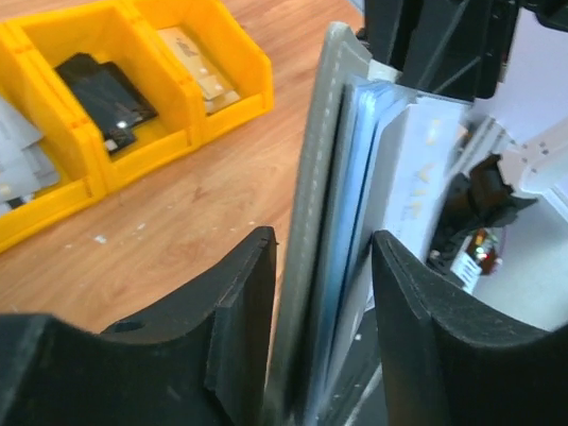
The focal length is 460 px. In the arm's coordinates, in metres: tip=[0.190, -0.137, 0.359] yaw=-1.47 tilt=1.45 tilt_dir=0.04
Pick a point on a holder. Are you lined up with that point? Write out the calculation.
Holder: pixel (328, 203)
Going straight down, the gripper lands at: (140, 376)
Offset right in the picture: about -0.010 m (measured parallel to the ground, though from here the point appears right of the landing spot)
Offset up in the picture: about -0.003 m
Picture right, in the arm's axes = (cos(yaw), sin(yaw)) = (cos(-1.47), sin(-1.47)) = (0.101, -0.995)
Picture up, in the arm's axes = (-sin(yaw), cos(yaw)) = (0.995, 0.101)
Move = offset right * picture right + offset up * picture up = -0.010 * (0.101, -0.995) + (-0.003) * (0.995, 0.101) = (-0.004, 0.010) m
Target = tip + move = (0.190, -0.137) + (-0.004, 0.010) = (0.186, -0.127) m
Distance to move = sqrt((-0.004)^2 + 0.010^2) = 0.011 m
Lined up (within 0.02 m)? 0.011 < 0.02, so yes
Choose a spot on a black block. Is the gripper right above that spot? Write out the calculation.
Black block: pixel (107, 102)
Going straight down, the gripper lands at: (140, 376)
Offset right in the picture: about -0.098 m
Offset up in the picture: about 0.267 m
Picture right, in the arm's axes = (cos(yaw), sin(yaw)) = (cos(-1.47), sin(-1.47)) = (0.101, -0.995)
Picture up, in the arm's axes = (-sin(yaw), cos(yaw)) = (0.995, 0.101)
Move = offset right * picture right + offset up * picture up = -0.098 * (0.101, -0.995) + 0.267 * (0.995, 0.101) = (0.256, 0.124) m
Target = tip + move = (0.190, -0.137) + (0.256, 0.124) = (0.446, -0.013) m
Distance to move = sqrt(0.256^2 + 0.124^2) = 0.284 m
Lined up (within 0.02 m)? 0.284 >= 0.02, so no
